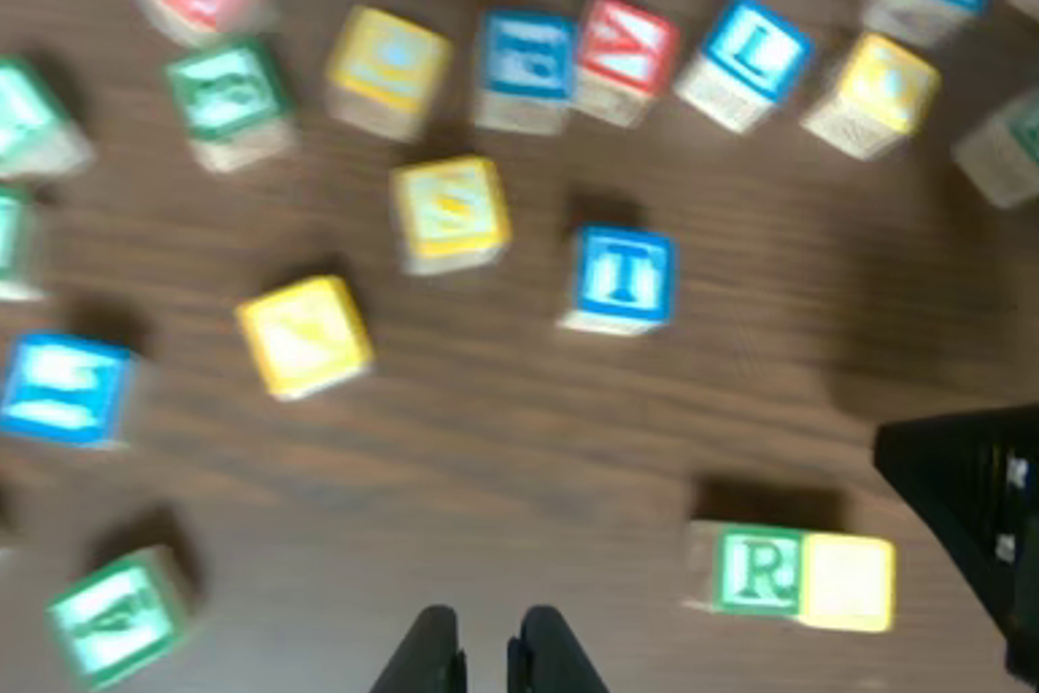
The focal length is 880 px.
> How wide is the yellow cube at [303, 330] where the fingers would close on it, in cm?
3.5
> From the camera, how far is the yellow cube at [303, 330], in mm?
278
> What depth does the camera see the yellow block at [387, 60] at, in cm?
29.4
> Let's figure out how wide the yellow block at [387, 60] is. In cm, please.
3.5
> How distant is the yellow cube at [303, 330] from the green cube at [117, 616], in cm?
10.1
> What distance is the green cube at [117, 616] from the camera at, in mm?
258
